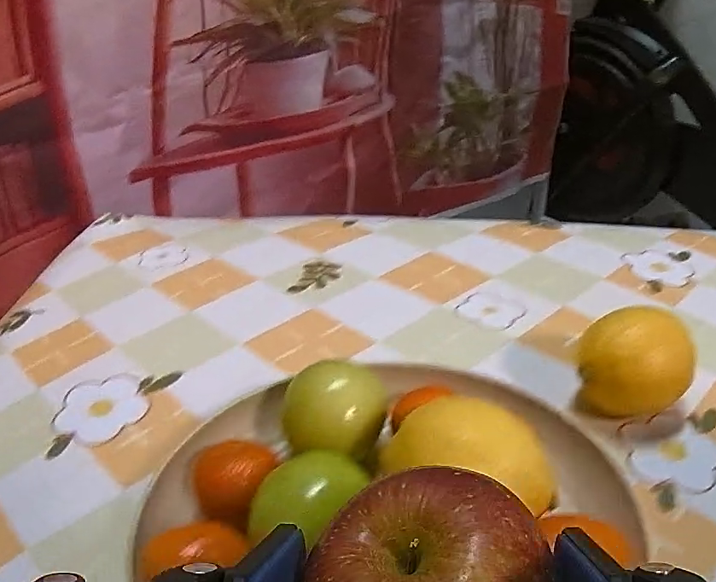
[INFO] measured depth of the surface at (195,476): 24 centimetres
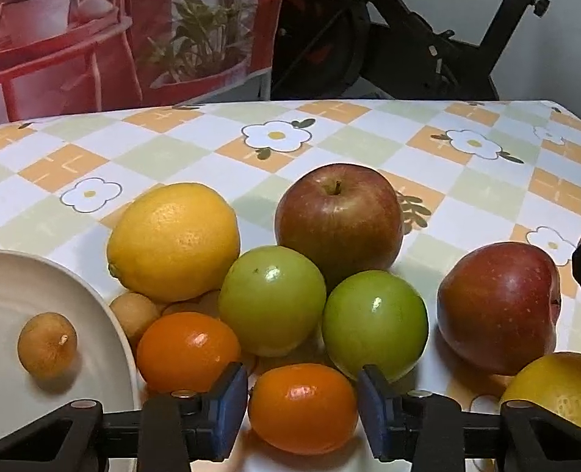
[INFO] measured depth of the surface at (477,228): 29 centimetres
